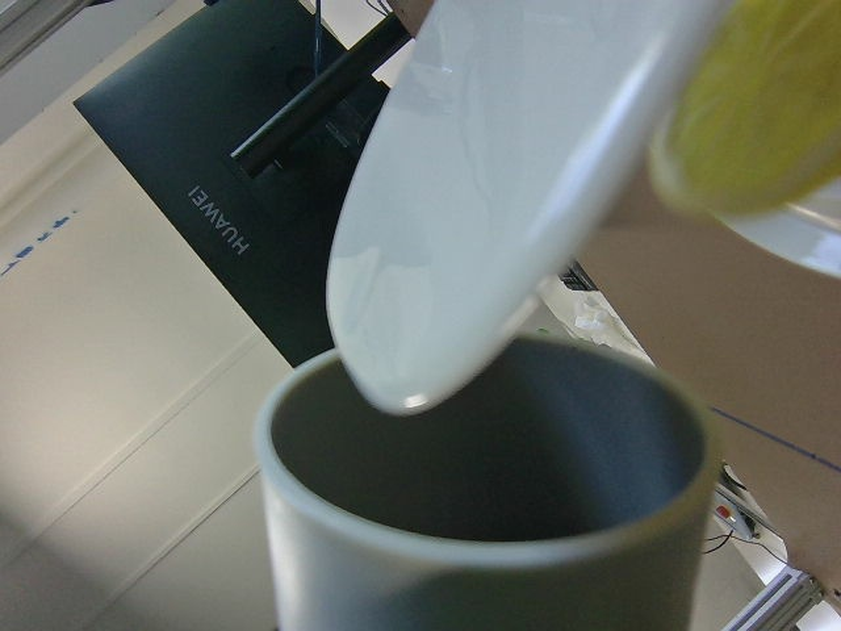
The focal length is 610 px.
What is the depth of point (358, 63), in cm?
71.1
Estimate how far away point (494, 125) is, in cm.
9.7
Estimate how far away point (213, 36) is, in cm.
82.5
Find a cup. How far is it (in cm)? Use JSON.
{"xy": [539, 502], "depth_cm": 14.4}
